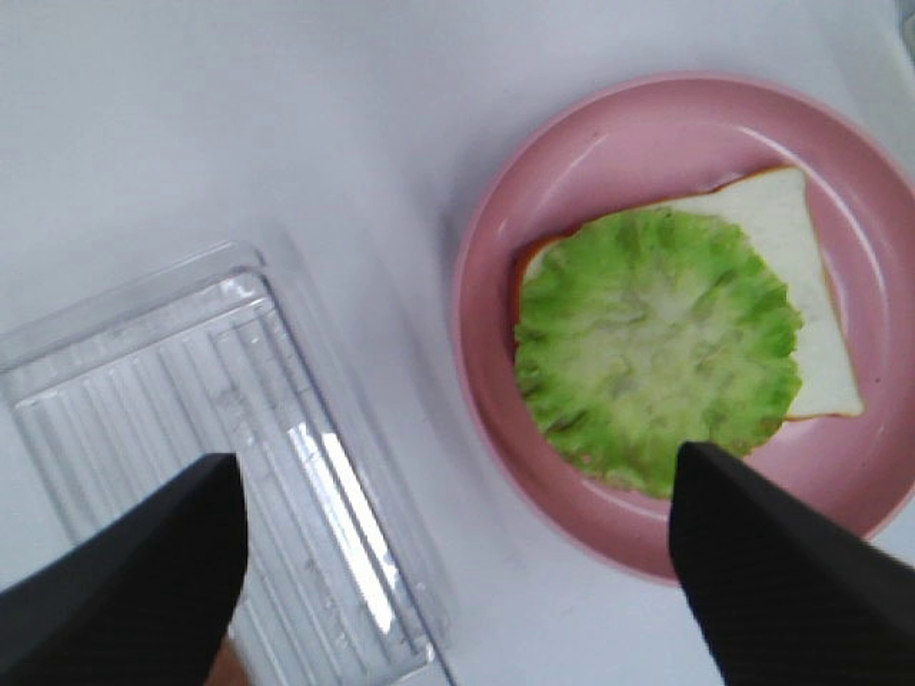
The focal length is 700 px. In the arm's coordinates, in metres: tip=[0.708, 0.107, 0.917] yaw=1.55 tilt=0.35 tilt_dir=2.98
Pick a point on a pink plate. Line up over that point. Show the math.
Pink plate: pixel (675, 135)
Going straight down, the gripper lands at: (423, 376)
Error right in the picture: about 0.107 m
Error up in the picture: about 0.106 m
Picture right, in the arm's axes = (cos(yaw), sin(yaw)) = (cos(1.55), sin(1.55)) = (0.021, 1.000)
Picture up, in the arm's axes = (-sin(yaw), cos(yaw)) = (-1.000, 0.021)
Move = error right * picture right + error up * picture up = 0.107 * (0.021, 1.000) + 0.106 * (-1.000, 0.021) = (-0.104, 0.109) m
Goal = tip + move = (0.708, 0.107) + (-0.104, 0.109) = (0.604, 0.216) m
Distance to move = sqrt((-0.104)^2 + 0.109^2) = 0.151 m
Lined up to begin with (within 0.02 m)? 0.151 >= 0.02, so no
